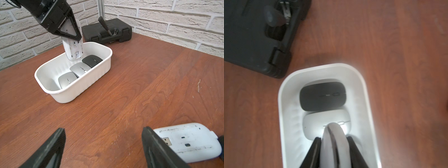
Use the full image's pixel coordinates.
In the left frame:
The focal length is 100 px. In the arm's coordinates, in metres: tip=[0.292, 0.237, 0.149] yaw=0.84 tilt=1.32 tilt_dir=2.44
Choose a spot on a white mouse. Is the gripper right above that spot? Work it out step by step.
White mouse: pixel (73, 50)
Where the gripper would land: (113, 166)
Error right in the image ≈ -0.107 m
Error up in the image ≈ 0.257 m
Image right, in the arm's axes = (cos(yaw), sin(yaw)) = (cos(0.84), sin(0.84)) = (0.667, 0.745)
Image up, in the arm's axes = (-sin(yaw), cos(yaw)) = (-0.745, 0.667)
Move = error right × image right + error up × image up = -0.107 × (0.667, 0.745) + 0.257 × (-0.745, 0.667) = (-0.263, 0.092) m
New position = tip + move = (0.292, 0.237) + (-0.263, 0.092) = (0.029, 0.329) m
Distance to move = √((-0.263)² + 0.092²) = 0.279 m
Lined up (within 0.02 m)? 0.279 ≥ 0.02, so no
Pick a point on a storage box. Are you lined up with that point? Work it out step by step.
Storage box: pixel (73, 88)
Where the gripper would land: (113, 166)
Error right in the image ≈ -0.095 m
Error up in the image ≈ 0.147 m
Image right, in the arm's axes = (cos(yaw), sin(yaw)) = (cos(0.84), sin(0.84)) = (0.667, 0.745)
Image up, in the arm's axes = (-sin(yaw), cos(yaw)) = (-0.745, 0.667)
Move = error right × image right + error up × image up = -0.095 × (0.667, 0.745) + 0.147 × (-0.745, 0.667) = (-0.173, 0.027) m
New position = tip + move = (0.292, 0.237) + (-0.173, 0.027) = (0.119, 0.264) m
Distance to move = √((-0.173)² + 0.027²) = 0.175 m
Lined up (within 0.02 m)? 0.175 ≥ 0.02, so no
